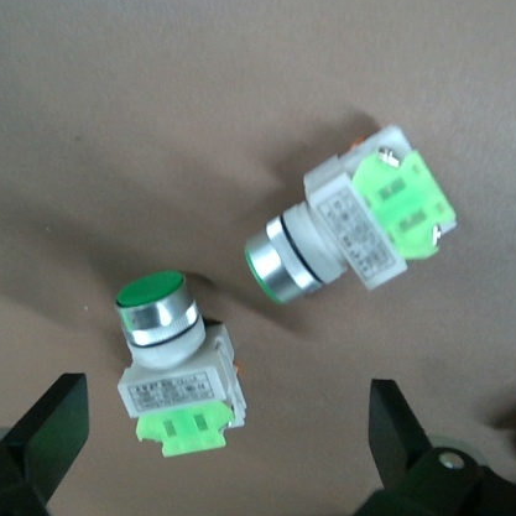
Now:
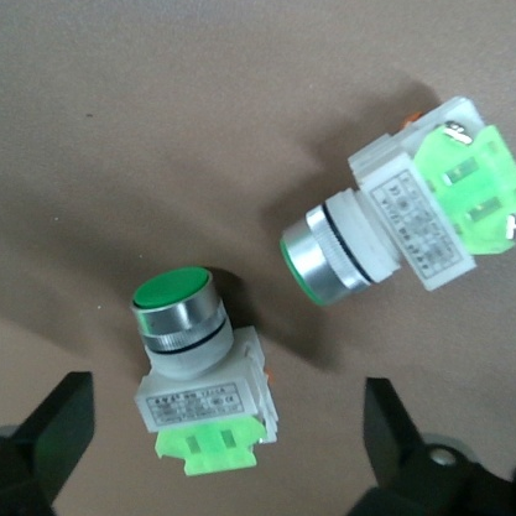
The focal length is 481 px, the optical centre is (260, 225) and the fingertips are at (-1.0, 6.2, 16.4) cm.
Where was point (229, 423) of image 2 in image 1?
[201, 408]
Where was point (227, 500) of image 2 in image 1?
[201, 481]
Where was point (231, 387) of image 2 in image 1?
[203, 375]
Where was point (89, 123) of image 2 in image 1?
[78, 144]
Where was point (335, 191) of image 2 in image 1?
[291, 204]
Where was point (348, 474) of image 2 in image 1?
[309, 455]
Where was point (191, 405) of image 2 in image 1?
[167, 392]
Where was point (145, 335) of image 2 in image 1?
[127, 331]
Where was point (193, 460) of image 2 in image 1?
[170, 443]
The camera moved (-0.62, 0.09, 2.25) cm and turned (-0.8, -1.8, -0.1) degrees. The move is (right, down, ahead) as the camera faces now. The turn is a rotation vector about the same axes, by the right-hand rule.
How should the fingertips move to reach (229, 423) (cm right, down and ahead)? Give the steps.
In image 1: (201, 408)
Lens distortion: small
Without the rotation = (201, 408) rotated by (0.8, 1.8, 0.1) degrees = (216, 400)
Parallax in y = 400 - 423 = -23 px
Pixels from centre = 400 - 225 = 175 px
Depth = (focal length · move down - pixels from centre · move ahead) / parallax = (481 · 0.09 - 175 · 2.25) / (-23) = (43.29 - 393.75) / (-23) = -350.46 / (-23) = 15.2 cm
Right of the camera = (x - centre x) · depth / focal length = (229 - 260) · 15.2 / 481 = -1.0 cm
Down from the camera = (y - centre y) · depth / focal length = (423 - 225) · 15.2 / 481 = 6.3 cm
Offset = (right, down, depth) - fingertips = (-1.0, 6.3, 15.2) - (-1.0, 6.2, 16.4) = (0.0, 0.1, -1.2) cm
Between the fingers? yes
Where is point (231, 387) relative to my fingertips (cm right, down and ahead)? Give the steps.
In image 1: (203, 375)
Lens distortion: small
Without the rotation = (203, 375) rotated by (0.8, 1.8, 0.1) degrees = (218, 367)
Parallax in y = 367 - 387 = -20 px
Pixels from centre = 367 - 225 = 142 px
Depth = (focal length · move down - pixels from centre · move ahead) / parallax = (481 · 0.09 - 142 · 2.25) / (-20) = (43.29 - 319.5) / (-20) = -276.21 / (-20) = 13.8 cm
Right of the camera = (x - centre x) · depth / focal length = (231 - 260) · 13.8 / 481 = -0.8 cm
Down from the camera = (y - centre y) · depth / focal length = (387 - 225) · 13.8 / 481 = 4.6 cm
Offset = (right, down, depth) - fingertips = (-0.8, 4.6, 13.8) - (-1.0, 6.2, 16.4) = (0.2, -1.6, -2.6) cm
Between the fingers? maybe
